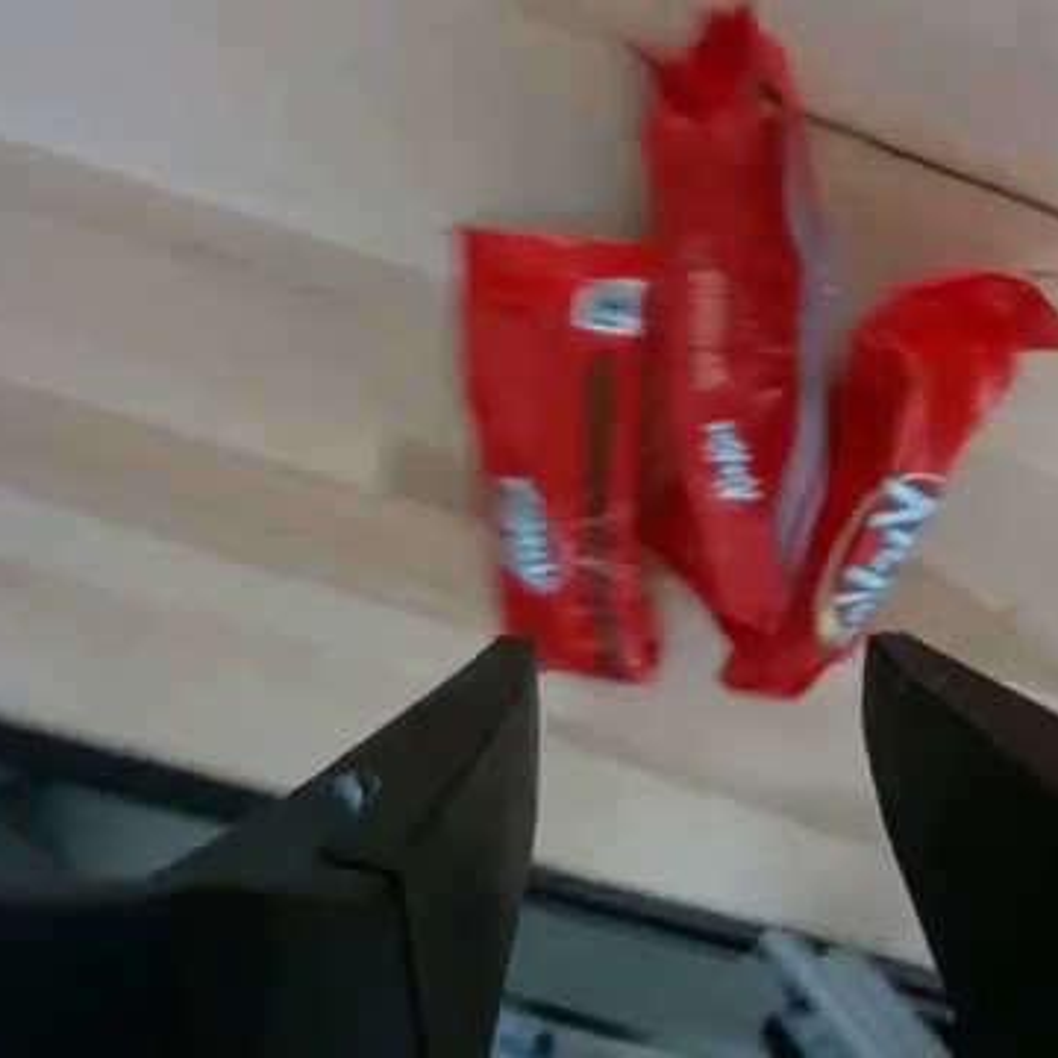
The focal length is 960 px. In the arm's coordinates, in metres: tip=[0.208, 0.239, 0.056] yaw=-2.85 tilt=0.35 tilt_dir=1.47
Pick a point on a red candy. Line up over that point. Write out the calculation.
Red candy: pixel (553, 289)
Spot straight below the gripper: (746, 482)
Offset right in the picture ~ -0.030 m
Offset up in the picture ~ 0.023 m
Picture right, in the arm's axes = (cos(yaw), sin(yaw)) = (cos(-2.85), sin(-2.85)) = (-0.958, -0.287)
Picture up, in the arm's axes = (-sin(yaw), cos(yaw)) = (0.287, -0.958)
Move = offset right * picture right + offset up * picture up = -0.030 * (-0.958, -0.287) + 0.023 * (0.287, -0.958) = (0.035, -0.013) m
Goal = tip + move = (0.208, 0.239) + (0.035, -0.013) = (0.243, 0.226) m
Distance to move = sqrt(0.035**2 + (-0.013)**2) = 0.037 m
Lined up to begin with (within 0.02 m)? 0.037 >= 0.02, so no
